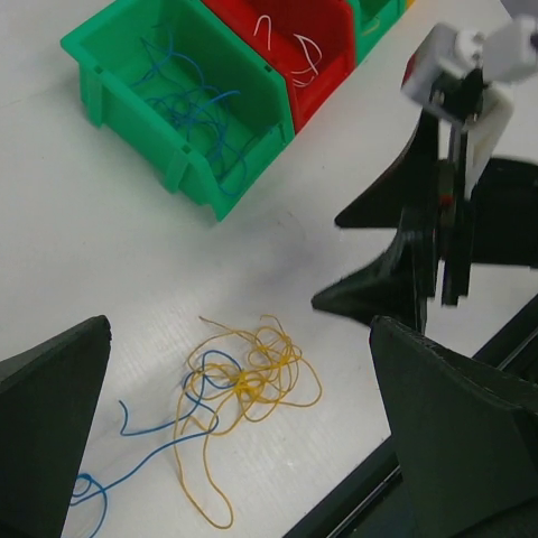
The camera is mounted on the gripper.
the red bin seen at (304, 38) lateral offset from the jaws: right: 0.065 m
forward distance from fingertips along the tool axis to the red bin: 0.406 m
